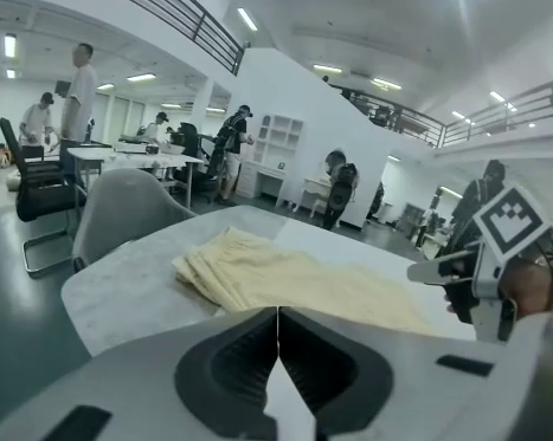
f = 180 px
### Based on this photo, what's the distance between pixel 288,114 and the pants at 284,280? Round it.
The actual distance between pixel 288,114 and the pants at 284,280 is close to 4.4 meters.

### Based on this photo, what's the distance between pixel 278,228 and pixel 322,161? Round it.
The actual distance between pixel 278,228 and pixel 322,161 is close to 3.8 meters.

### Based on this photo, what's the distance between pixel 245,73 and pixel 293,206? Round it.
The actual distance between pixel 245,73 and pixel 293,206 is close to 3.8 meters.

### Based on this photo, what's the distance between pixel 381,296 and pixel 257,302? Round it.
The actual distance between pixel 381,296 and pixel 257,302 is close to 0.3 meters.

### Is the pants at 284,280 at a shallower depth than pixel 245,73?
Yep

